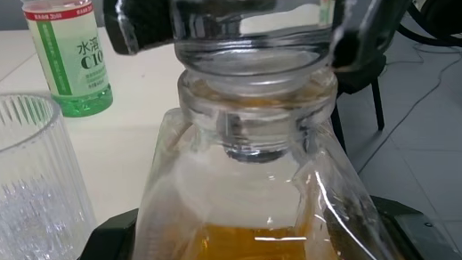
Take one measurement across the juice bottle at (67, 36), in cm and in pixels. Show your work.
Actual size ≈ 5.9 cm
Edge pixels: (35, 45), (97, 29)
Size in the image = √((97 - 35)² + (45 - 29)²) = 64 px
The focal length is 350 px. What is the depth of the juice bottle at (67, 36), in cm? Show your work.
Depth = focal length × actual size / size in the image = 350 × 5.9 / 64 = 32.3 cm
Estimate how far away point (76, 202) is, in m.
0.18
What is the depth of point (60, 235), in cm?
17.6
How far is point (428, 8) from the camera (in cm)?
26.0
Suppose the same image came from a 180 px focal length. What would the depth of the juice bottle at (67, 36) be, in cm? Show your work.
Depth = focal length × actual size / size in the image = 180 × 5.9 / 64 = 16.6 cm
